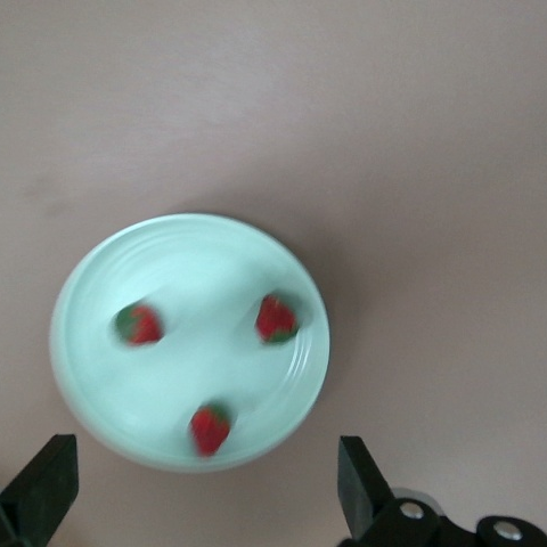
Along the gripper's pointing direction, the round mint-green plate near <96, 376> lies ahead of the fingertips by 0.169 m.
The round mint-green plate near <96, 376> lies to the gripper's left.
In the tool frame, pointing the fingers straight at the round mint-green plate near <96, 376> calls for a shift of 0.097 m to the left and 0.027 m down.
